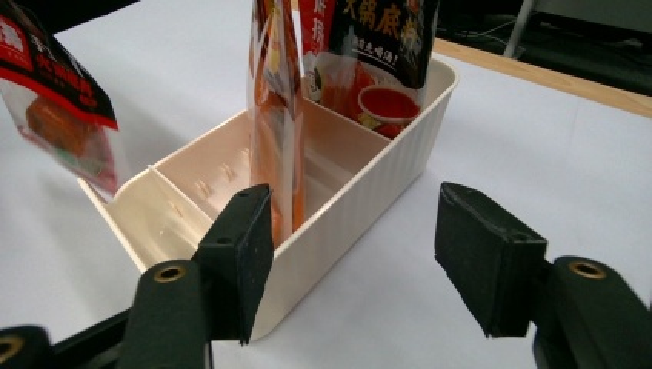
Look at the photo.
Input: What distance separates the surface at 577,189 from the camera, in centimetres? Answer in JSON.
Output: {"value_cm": 27.9}
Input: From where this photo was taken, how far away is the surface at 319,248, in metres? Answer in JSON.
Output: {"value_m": 0.185}
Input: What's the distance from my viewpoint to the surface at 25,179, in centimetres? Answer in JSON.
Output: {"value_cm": 31.5}
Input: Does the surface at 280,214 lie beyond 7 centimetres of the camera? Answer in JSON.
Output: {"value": true}
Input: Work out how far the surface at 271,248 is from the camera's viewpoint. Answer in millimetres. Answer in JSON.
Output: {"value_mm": 96}
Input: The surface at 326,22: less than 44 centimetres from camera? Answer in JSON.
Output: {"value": true}
